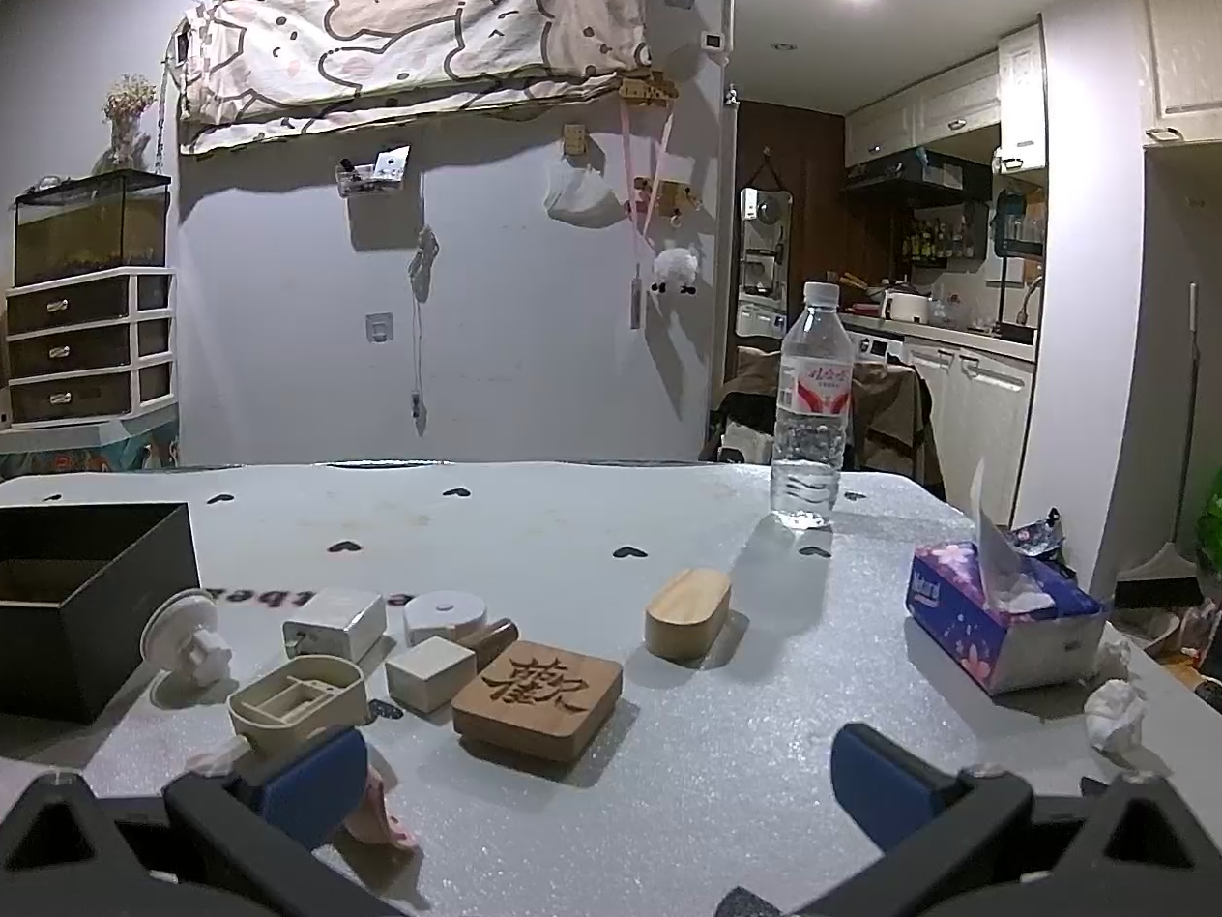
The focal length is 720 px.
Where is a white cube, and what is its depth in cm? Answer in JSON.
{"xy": [428, 674], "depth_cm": 34.9}
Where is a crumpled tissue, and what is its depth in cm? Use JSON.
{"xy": [1115, 718], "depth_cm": 30.6}
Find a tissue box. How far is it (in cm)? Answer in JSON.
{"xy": [1002, 621], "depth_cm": 35.8}
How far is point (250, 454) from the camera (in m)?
1.380
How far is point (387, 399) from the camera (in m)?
1.373
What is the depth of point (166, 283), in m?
1.206
